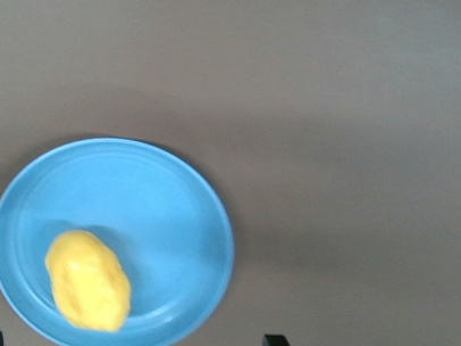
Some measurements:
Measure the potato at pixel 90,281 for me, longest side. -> Around 8.2 cm, longest side.
